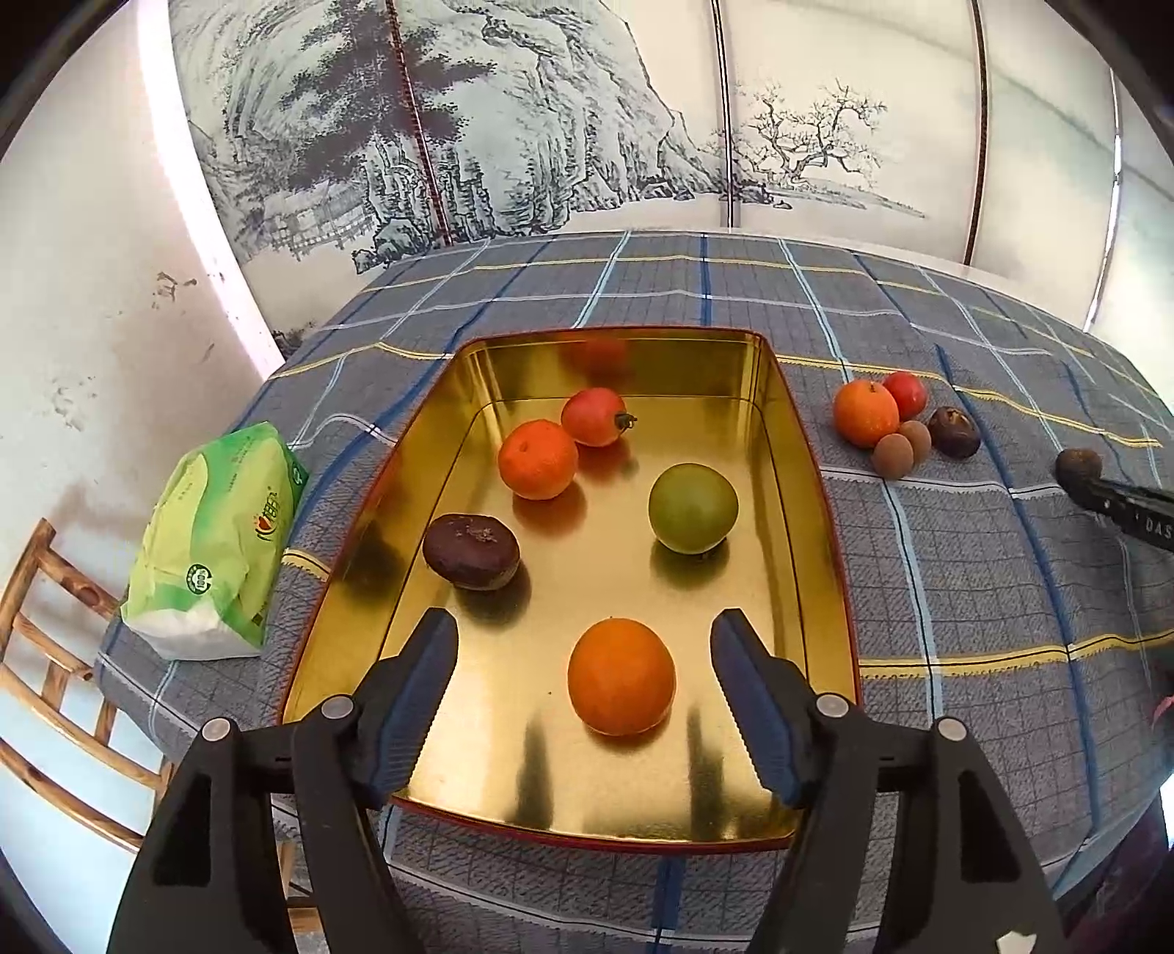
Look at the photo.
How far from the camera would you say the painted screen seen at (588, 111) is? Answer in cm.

approximately 51.2 cm

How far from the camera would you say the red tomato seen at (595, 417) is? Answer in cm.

approximately 22.8 cm

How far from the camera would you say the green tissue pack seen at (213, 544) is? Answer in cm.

approximately 17.0 cm

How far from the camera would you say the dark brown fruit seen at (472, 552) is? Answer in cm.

approximately 17.3 cm

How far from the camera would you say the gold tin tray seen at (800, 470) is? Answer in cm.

approximately 17.2 cm

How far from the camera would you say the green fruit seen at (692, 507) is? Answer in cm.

approximately 17.5 cm

